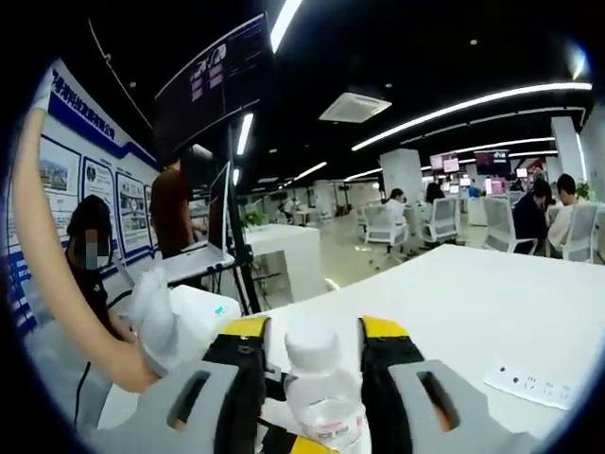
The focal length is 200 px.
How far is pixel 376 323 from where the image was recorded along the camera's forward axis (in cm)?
9.5

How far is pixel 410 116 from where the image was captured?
341.9 cm

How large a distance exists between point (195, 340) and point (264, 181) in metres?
5.385

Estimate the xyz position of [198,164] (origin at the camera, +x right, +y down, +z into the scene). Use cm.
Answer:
(-86.9, -51.1, 129.1)

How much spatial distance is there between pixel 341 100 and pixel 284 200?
320.6 centimetres

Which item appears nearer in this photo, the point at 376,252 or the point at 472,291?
the point at 472,291

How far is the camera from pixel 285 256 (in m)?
1.907

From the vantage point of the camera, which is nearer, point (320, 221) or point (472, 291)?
point (472, 291)

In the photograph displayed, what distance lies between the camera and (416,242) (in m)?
3.067

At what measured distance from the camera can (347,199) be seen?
5.226 m

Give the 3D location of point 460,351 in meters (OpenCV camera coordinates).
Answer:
(0.240, 0.194, 0.207)

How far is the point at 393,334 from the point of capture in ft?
0.270

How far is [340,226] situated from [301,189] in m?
1.444

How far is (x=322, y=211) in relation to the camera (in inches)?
207.98

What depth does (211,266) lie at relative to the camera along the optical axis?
1.422 ft

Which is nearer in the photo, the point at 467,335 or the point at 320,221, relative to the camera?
the point at 467,335

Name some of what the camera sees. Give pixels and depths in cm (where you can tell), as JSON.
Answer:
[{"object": "white power strip", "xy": [528, 386]}, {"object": "table", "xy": [454, 292], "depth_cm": 38.4}]

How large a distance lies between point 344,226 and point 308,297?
319.8 cm
